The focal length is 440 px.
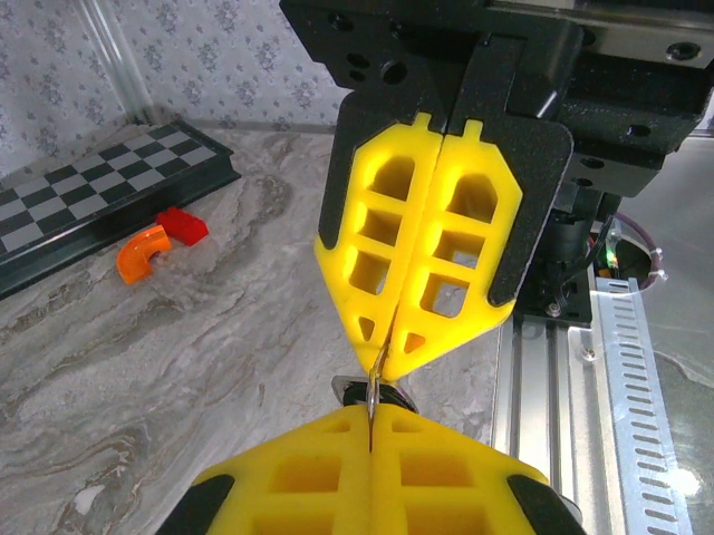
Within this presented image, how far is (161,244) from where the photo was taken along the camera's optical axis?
21.01 inches

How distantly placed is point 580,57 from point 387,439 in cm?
10.1

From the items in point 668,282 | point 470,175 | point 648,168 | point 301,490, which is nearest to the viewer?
point 301,490

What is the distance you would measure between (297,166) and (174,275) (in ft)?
0.827

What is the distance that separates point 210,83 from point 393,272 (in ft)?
2.771

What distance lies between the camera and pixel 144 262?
0.515 metres

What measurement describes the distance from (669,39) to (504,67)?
0.033 meters

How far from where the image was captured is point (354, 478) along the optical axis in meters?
0.064

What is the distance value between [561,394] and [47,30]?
2.966ft

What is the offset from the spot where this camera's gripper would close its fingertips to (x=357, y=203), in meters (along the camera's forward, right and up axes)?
(0.012, -0.002, 0.051)

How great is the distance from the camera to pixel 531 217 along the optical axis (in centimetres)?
9.3

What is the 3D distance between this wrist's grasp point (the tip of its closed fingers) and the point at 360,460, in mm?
25

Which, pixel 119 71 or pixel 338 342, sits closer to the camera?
pixel 338 342

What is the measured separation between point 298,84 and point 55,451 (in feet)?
2.115

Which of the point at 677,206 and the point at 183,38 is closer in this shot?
the point at 677,206

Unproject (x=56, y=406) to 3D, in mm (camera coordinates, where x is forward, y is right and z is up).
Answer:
(393, -278, -125)

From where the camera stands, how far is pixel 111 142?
81.1 cm

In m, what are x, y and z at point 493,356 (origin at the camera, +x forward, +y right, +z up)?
(0.391, 0.117, -0.079)

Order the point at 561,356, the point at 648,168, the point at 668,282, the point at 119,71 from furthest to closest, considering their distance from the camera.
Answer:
1. the point at 119,71
2. the point at 668,282
3. the point at 561,356
4. the point at 648,168

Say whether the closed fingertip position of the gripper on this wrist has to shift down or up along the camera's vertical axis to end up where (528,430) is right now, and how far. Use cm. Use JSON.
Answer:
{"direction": "down", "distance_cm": 9.2}

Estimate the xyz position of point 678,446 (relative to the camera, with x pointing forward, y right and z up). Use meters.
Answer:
(0.322, 0.236, -0.133)

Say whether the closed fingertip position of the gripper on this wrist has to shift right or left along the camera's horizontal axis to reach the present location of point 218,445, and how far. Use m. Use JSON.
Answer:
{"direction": "left", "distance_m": 0.119}

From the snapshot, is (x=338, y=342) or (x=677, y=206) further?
(x=677, y=206)

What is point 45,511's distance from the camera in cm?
32.8

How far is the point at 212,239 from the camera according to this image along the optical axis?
54.9cm

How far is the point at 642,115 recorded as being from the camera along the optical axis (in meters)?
0.104

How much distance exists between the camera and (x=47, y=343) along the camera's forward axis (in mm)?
447
